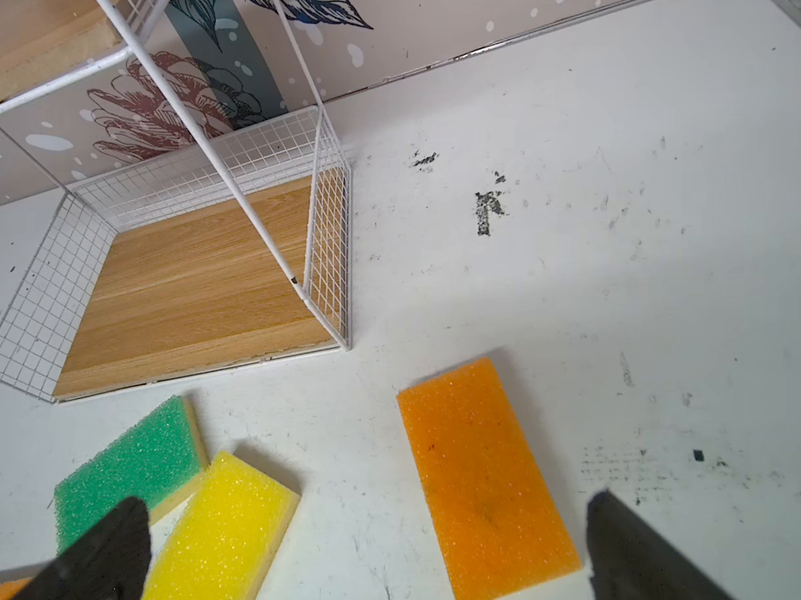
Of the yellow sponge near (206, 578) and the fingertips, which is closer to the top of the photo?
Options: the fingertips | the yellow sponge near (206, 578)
the fingertips
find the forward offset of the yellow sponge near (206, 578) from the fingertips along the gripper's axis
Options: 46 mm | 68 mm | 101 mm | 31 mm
101 mm
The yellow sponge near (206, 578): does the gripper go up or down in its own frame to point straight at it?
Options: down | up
down
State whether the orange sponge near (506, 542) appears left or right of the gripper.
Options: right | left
right
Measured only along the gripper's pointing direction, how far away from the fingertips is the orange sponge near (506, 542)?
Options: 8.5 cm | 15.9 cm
8.5 cm
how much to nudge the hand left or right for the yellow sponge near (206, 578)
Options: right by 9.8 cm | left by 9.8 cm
left by 9.8 cm
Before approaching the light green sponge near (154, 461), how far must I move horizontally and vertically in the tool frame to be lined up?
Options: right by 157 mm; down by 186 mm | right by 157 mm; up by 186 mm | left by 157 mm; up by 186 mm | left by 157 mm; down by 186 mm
left by 157 mm; down by 186 mm
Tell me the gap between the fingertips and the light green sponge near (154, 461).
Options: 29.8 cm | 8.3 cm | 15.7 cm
29.8 cm
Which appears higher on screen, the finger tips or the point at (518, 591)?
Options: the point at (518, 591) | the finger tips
the finger tips
